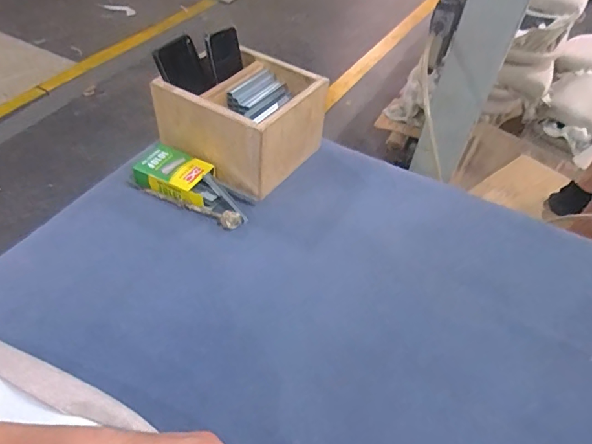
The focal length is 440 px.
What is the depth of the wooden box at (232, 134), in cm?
73.7
